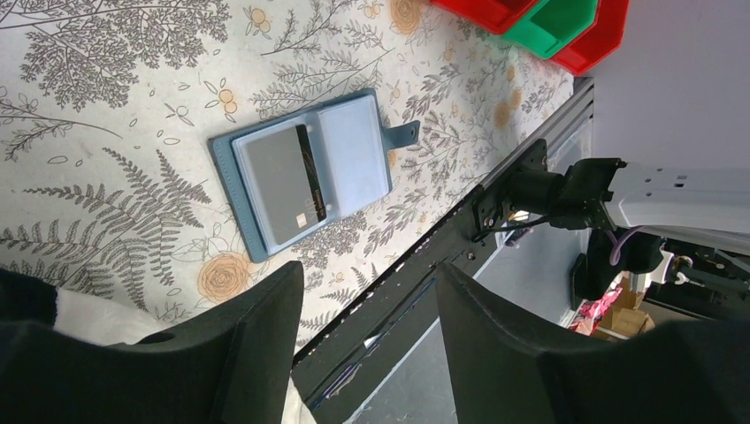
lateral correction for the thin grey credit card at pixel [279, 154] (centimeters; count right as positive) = -7.2
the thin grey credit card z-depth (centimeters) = 28.9
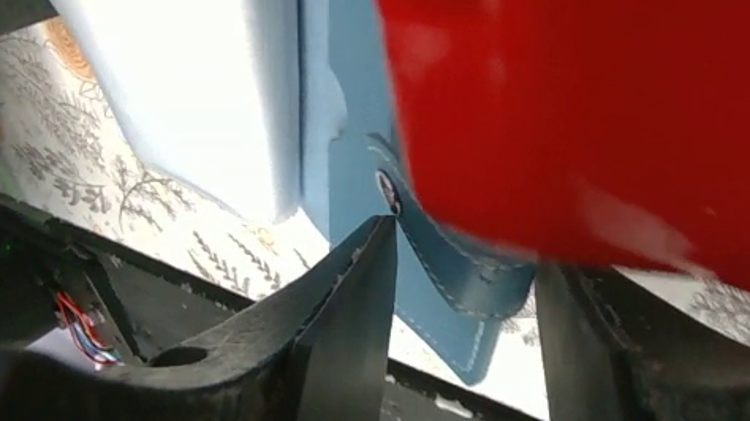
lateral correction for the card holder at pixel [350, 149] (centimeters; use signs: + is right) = -2.7
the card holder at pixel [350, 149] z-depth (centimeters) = 16.4
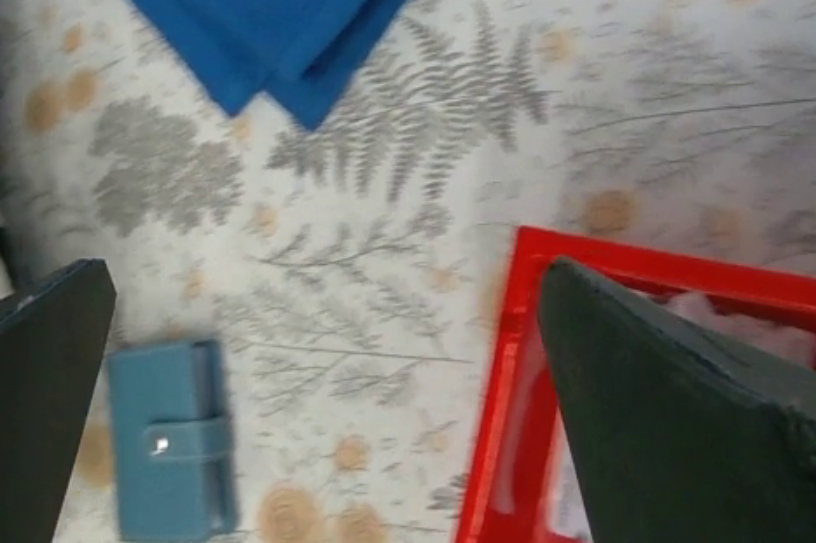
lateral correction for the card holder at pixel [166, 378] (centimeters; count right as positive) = -8.6
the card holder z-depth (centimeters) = 41.2
